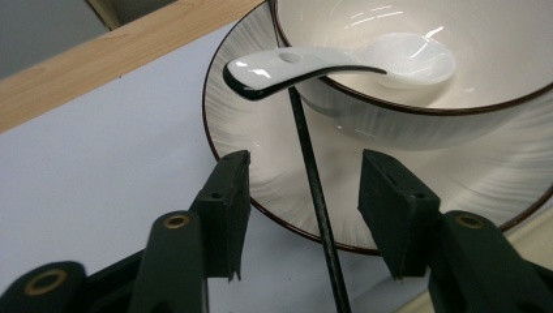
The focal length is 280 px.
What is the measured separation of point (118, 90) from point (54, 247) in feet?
0.378

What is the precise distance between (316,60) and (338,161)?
7.3 cm

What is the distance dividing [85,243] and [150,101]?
101mm

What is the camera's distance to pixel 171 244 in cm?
6.1

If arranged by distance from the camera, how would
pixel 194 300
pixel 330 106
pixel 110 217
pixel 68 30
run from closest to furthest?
1. pixel 194 300
2. pixel 330 106
3. pixel 110 217
4. pixel 68 30

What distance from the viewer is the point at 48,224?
0.561 ft

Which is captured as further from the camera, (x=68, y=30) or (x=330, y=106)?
(x=68, y=30)

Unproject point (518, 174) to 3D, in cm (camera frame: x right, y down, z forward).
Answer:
(10.6, 0.8, 12.3)

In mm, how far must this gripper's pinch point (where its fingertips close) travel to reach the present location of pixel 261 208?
24

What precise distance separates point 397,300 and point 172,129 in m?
0.162

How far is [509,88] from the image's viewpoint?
0.398ft

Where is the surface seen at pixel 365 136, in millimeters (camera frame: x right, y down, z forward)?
(34, -8, 110)

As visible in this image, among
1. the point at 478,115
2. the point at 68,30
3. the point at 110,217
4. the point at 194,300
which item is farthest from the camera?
the point at 68,30

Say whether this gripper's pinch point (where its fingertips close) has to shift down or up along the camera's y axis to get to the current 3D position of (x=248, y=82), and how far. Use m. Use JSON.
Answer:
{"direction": "up", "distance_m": 0.028}

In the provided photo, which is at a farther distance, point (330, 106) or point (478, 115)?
point (330, 106)

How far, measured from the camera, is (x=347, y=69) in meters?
0.101

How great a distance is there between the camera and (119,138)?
0.193 m

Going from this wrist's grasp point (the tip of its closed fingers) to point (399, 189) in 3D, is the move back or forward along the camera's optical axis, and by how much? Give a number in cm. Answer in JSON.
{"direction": "back", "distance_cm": 4.1}

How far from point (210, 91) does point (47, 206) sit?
0.128 meters

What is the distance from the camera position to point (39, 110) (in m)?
0.245

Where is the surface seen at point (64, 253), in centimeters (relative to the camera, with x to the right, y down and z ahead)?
(-12.2, 5.6, 16.1)

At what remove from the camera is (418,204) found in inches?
2.65

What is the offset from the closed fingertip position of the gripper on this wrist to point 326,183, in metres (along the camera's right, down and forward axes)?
(0.017, 0.007, 0.036)

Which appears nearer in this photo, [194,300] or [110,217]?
[194,300]

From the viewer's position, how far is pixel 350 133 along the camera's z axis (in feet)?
0.400

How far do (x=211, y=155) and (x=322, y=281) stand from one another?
0.096 metres

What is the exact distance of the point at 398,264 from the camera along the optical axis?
75 millimetres
